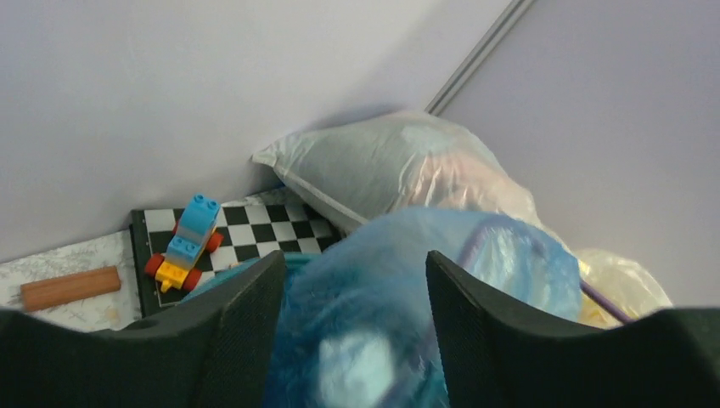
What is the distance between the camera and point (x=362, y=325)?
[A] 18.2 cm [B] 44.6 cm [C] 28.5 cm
[A]
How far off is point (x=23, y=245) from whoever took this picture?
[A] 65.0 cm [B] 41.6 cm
[B]
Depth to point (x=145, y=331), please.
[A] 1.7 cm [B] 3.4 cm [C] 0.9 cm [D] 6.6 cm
[D]
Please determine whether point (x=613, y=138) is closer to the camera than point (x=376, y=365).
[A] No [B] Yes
[A]
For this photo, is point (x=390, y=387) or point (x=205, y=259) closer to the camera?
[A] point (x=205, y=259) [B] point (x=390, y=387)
[B]
